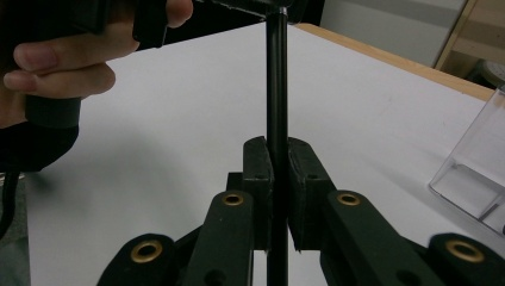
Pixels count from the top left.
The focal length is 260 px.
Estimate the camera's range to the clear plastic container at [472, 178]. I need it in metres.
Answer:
~0.199 m
